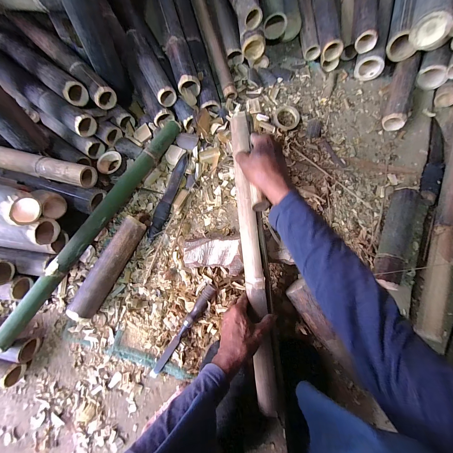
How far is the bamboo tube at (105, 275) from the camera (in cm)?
54.9
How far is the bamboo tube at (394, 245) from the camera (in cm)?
54.9
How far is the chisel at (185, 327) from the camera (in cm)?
51.9
